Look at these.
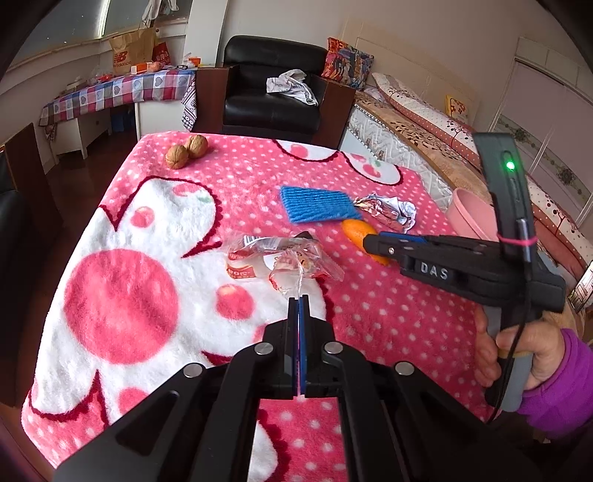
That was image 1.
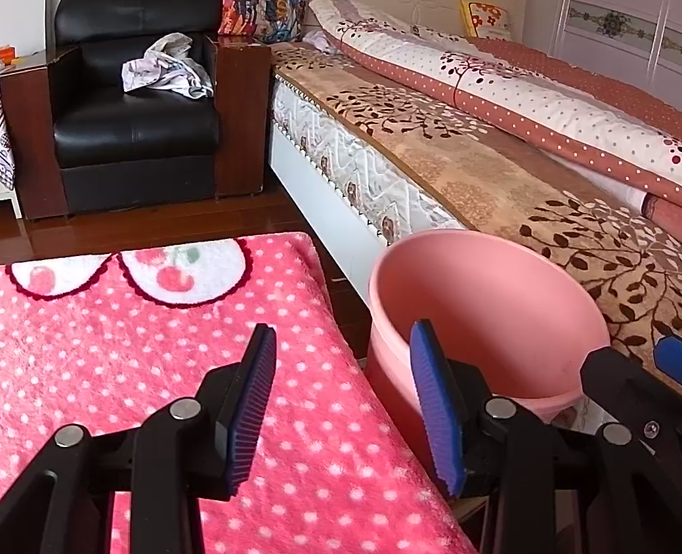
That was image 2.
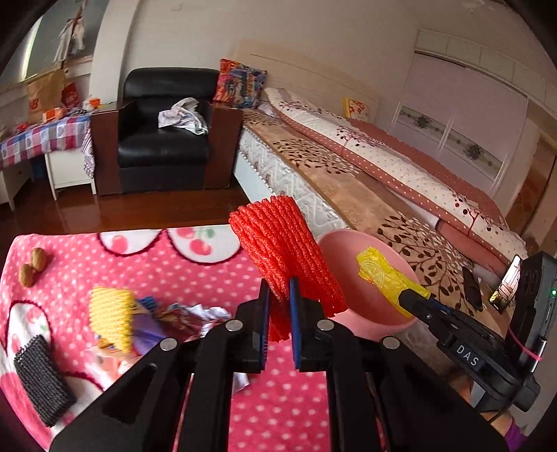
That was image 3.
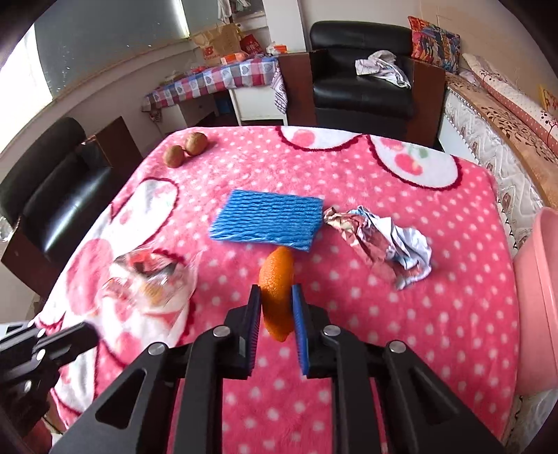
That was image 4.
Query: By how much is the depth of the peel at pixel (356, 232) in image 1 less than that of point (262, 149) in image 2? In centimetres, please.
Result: 108 centimetres
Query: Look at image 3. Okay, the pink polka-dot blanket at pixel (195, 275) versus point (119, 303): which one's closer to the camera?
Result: Point (119, 303)
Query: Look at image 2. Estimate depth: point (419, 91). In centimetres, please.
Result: Around 96 centimetres
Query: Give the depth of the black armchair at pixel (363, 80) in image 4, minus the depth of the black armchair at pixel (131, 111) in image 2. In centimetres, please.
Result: -19 centimetres
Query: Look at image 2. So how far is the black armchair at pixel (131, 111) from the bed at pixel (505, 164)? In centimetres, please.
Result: Around 108 centimetres
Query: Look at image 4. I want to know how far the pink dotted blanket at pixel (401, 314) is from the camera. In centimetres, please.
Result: Around 12 centimetres
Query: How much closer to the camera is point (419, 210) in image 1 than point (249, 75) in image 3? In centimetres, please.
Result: 98 centimetres
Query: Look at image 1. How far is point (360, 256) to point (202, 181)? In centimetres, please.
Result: Around 20 centimetres
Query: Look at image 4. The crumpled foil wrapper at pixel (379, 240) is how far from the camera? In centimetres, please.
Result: Around 14 centimetres
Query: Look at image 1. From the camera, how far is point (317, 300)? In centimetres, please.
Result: Around 18 centimetres
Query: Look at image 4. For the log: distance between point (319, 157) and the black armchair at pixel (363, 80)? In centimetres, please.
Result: Around 108 centimetres
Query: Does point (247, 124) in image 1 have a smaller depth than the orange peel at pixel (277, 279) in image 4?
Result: No
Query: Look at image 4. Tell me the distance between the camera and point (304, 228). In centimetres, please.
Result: Around 16 centimetres
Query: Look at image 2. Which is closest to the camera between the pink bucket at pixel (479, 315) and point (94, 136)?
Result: The pink bucket at pixel (479, 315)
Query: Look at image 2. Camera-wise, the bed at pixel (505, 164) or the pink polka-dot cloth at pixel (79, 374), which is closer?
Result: The pink polka-dot cloth
